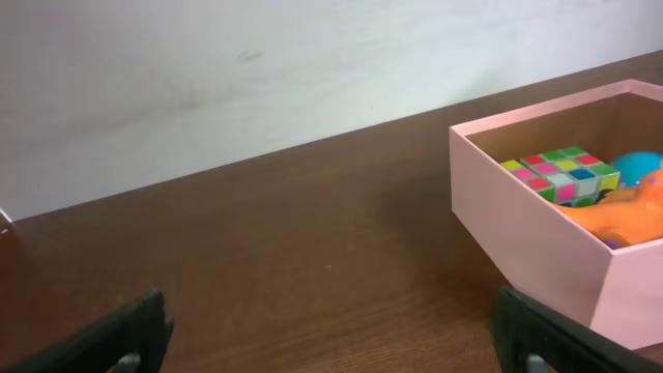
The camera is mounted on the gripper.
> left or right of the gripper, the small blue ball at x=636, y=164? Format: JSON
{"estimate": "right"}
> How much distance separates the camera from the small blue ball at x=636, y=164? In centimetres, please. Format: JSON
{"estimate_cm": 28.8}
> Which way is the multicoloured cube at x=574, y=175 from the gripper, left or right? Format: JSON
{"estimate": "right"}
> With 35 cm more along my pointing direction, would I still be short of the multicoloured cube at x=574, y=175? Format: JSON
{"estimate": false}
